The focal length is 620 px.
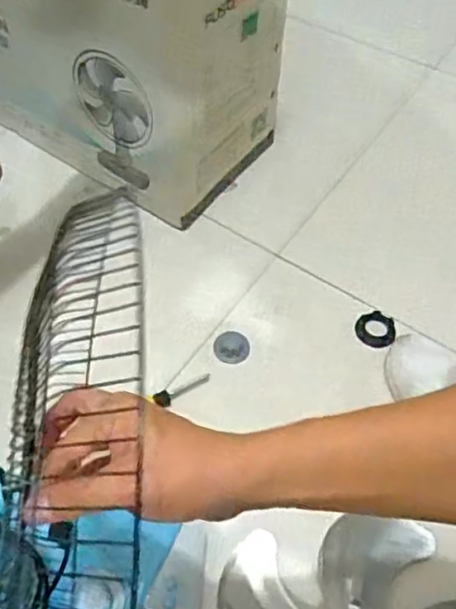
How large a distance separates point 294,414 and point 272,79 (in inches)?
20.99

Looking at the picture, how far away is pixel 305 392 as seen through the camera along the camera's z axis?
89.1cm

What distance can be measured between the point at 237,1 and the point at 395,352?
52.1 centimetres

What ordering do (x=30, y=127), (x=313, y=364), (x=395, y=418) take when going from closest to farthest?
1. (x=395, y=418)
2. (x=313, y=364)
3. (x=30, y=127)

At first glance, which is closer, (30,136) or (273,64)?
(273,64)

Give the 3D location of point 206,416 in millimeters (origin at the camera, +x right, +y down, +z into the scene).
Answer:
(-30, 148, 854)

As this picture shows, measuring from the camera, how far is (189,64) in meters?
0.856

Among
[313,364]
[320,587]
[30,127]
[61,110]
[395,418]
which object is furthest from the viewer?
[30,127]

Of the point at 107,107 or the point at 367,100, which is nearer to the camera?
the point at 107,107

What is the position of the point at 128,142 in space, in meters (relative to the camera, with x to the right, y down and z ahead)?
(-0.157, -0.256, 0.958)

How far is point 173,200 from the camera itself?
1.011 meters

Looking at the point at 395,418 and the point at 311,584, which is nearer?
the point at 395,418

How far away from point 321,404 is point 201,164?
0.412 m

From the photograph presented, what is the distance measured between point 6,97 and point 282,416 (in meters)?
0.762

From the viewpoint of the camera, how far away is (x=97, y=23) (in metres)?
0.795

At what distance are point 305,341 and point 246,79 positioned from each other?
413 millimetres

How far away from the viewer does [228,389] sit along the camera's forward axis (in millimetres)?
888

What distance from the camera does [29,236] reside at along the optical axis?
3.388ft

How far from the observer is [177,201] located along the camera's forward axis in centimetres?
101.2

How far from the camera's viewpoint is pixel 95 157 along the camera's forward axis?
1.044m

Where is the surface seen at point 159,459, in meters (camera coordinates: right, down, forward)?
(-0.042, 0.091, 0.377)

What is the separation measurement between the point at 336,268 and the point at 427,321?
156 mm

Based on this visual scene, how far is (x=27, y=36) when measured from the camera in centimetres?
93.9
